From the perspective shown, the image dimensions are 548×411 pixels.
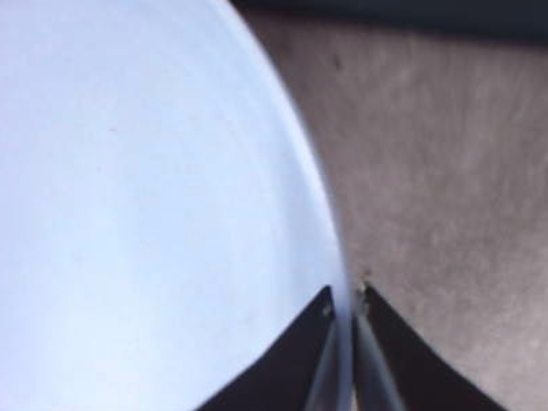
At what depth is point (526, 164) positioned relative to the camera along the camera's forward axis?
0.745 ft

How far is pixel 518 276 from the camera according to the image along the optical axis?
22.7 centimetres

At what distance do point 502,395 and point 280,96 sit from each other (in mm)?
166

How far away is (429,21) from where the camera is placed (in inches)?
9.34

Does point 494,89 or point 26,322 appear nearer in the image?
point 26,322

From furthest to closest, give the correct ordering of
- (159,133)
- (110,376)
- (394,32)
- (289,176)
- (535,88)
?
1. (394,32)
2. (535,88)
3. (110,376)
4. (159,133)
5. (289,176)

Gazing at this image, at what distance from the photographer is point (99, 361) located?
188 mm

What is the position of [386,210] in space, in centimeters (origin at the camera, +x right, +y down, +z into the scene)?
(4.6, 0.2, 24.8)

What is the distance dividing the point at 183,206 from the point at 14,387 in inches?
3.48

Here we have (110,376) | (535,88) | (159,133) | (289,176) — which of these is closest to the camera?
(289,176)

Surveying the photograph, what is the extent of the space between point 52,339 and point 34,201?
4.2 centimetres

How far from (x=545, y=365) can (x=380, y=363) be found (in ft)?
0.516

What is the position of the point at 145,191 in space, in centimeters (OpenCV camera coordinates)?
(-3.4, -0.4, 16.9)

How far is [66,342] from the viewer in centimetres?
19.3

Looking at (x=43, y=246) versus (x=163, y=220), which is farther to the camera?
(x=43, y=246)

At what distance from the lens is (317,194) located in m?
0.121

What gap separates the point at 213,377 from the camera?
0.551ft

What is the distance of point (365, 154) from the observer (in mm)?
252

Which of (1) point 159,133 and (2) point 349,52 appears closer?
(1) point 159,133

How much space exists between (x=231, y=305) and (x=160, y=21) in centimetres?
7.2

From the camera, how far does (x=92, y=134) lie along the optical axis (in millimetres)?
173

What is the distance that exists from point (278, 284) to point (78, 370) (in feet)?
0.250

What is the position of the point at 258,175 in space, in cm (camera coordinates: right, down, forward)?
(-0.4, -0.7, 14.7)
